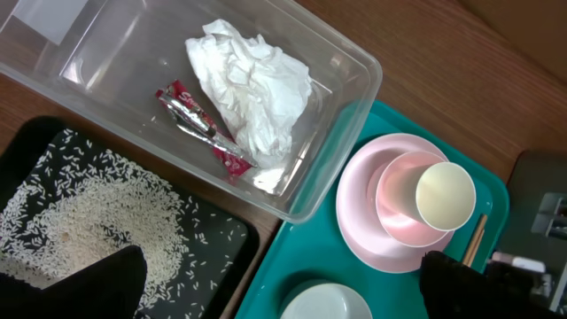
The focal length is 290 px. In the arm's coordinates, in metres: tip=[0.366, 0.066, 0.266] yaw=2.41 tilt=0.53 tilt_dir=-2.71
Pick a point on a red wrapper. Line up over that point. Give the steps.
Red wrapper: pixel (236, 165)
Spot straight below the gripper: (241, 201)
Error right in the image ≈ 0.000 m
Error up in the image ≈ 0.035 m
Image right, in the arm's axes = (cos(yaw), sin(yaw)) = (cos(2.41), sin(2.41)) = (-0.744, 0.668)
Image up, in the arm's axes = (-sin(yaw), cos(yaw)) = (-0.668, -0.744)
Move = error right * image right + error up * image up = 0.000 * (-0.744, 0.668) + 0.035 * (-0.668, -0.744) = (-0.023, -0.026) m
New position = tip + move = (0.366, 0.066) + (-0.023, -0.026) = (0.343, 0.040) m
Length of the move = sqrt((-0.023)^2 + (-0.026)^2) = 0.035 m
Lined up before moving (within 0.02 m)? 0.035 >= 0.02, so no
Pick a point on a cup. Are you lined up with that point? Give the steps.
Cup: pixel (430, 193)
Spot straight below the gripper: (241, 201)
Error right in the image ≈ 0.214 m
Error up in the image ≈ 0.004 m
Image right, in the arm's axes = (cos(yaw), sin(yaw)) = (cos(2.41), sin(2.41)) = (-0.744, 0.668)
Image up, in the arm's axes = (-sin(yaw), cos(yaw)) = (-0.668, -0.744)
Move = error right * image right + error up * image up = 0.214 * (-0.744, 0.668) + 0.004 * (-0.668, -0.744) = (-0.162, 0.140) m
New position = tip + move = (0.366, 0.066) + (-0.162, 0.140) = (0.204, 0.206) m
Length of the move = sqrt((-0.162)^2 + 0.140^2) = 0.214 m
Lined up (within 0.02 m)? 0.214 >= 0.02, so no
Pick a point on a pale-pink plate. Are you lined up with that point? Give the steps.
Pale-pink plate: pixel (388, 256)
Spot straight below the gripper: (241, 201)
Error right in the image ≈ 0.207 m
Error up in the image ≈ -0.088 m
Image right, in the arm's axes = (cos(yaw), sin(yaw)) = (cos(2.41), sin(2.41)) = (-0.744, 0.668)
Image up, in the arm's axes = (-sin(yaw), cos(yaw)) = (-0.668, -0.744)
Move = error right * image right + error up * image up = 0.207 * (-0.744, 0.668) + (-0.088) * (-0.668, -0.744) = (-0.095, 0.204) m
New position = tip + move = (0.366, 0.066) + (-0.095, 0.204) = (0.271, 0.270) m
Length of the move = sqrt((-0.095)^2 + 0.204^2) = 0.225 m
Lined up (within 0.02 m)? 0.225 >= 0.02, so no
